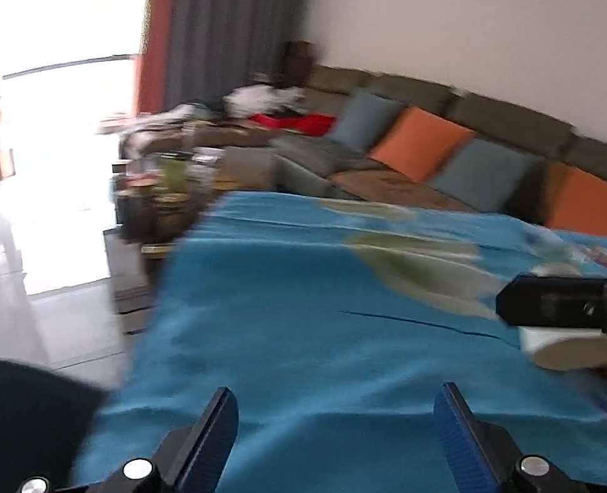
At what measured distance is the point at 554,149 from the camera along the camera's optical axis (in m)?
1.53

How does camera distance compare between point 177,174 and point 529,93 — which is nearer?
point 177,174

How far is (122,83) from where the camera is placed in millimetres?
3473

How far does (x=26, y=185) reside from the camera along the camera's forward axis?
2.75 metres

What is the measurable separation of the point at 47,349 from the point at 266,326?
1.38m

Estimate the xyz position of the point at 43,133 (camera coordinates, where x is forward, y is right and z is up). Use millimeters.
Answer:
(3212, -2703, 1247)

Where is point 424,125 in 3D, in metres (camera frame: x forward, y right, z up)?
(1.968, 0.645, 0.676)

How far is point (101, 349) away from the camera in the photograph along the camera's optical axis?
4.016ft

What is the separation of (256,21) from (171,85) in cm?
106.0

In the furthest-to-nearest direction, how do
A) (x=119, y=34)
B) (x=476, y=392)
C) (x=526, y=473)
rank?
(x=119, y=34)
(x=476, y=392)
(x=526, y=473)

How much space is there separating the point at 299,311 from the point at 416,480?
136 millimetres

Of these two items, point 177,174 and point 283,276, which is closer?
point 283,276

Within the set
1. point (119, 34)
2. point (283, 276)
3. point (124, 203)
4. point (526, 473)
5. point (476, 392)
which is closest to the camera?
point (526, 473)

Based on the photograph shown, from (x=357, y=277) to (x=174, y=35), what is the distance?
370.5 cm

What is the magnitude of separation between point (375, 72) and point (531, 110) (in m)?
1.45

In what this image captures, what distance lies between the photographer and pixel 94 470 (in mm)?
132

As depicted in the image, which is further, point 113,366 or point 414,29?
point 414,29

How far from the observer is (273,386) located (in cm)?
18.9

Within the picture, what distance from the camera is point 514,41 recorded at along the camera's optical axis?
1.78 m

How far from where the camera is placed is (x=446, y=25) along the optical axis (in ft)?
7.16

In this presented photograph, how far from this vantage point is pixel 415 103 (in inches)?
87.32

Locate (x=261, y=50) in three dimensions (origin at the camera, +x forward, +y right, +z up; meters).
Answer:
(3.621, -0.467, 2.038)

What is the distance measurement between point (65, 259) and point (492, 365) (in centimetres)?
205.6
